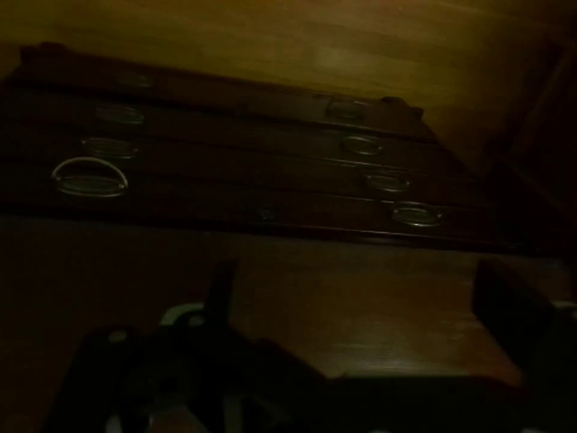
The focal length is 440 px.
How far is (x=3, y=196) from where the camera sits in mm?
558

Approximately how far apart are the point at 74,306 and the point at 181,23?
0.91 meters

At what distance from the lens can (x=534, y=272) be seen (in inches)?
26.34

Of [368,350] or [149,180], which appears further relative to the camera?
[149,180]

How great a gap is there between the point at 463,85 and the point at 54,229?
128.3cm

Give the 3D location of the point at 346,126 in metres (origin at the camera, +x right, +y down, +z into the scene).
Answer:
(0.137, -0.212, 1.047)

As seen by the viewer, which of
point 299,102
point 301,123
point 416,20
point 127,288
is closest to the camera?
point 127,288

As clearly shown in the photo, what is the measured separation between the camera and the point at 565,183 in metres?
1.21

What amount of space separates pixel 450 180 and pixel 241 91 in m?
0.56

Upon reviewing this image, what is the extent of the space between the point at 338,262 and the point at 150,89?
647 mm

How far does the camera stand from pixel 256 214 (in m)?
0.65

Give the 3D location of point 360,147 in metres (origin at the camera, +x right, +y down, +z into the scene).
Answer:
(0.153, -0.147, 0.949)

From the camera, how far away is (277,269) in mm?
587

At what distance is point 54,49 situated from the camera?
3.626ft

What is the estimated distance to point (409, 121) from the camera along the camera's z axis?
1.18m

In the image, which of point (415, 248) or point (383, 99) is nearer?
point (415, 248)

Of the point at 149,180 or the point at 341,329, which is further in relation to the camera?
the point at 149,180

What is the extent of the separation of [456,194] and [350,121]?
349mm

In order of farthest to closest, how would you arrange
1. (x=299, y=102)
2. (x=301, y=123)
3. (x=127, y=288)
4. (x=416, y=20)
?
(x=416, y=20) → (x=299, y=102) → (x=301, y=123) → (x=127, y=288)

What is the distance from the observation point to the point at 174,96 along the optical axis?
98.5cm

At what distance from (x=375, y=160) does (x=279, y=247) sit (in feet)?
1.31

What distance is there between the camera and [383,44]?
129.8 centimetres

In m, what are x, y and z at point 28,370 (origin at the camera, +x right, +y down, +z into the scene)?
(-0.308, 0.183, 0.512)
